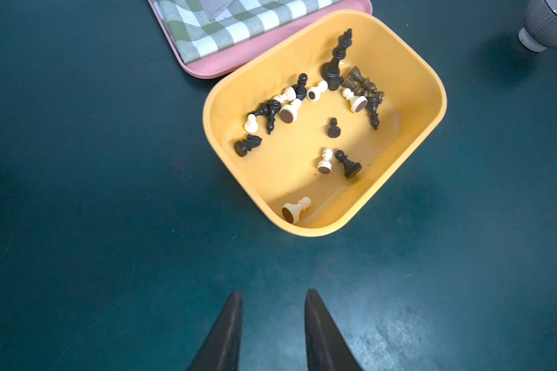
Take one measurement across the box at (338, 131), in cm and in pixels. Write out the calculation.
Physical span ≈ 16.0 cm
Opposite edges: (261, 54), (387, 180)
Span in the image = √((387 - 261)² + (180 - 54)²) = 178 px
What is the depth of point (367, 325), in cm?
21.7
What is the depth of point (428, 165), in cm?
28.1
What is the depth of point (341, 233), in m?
0.24
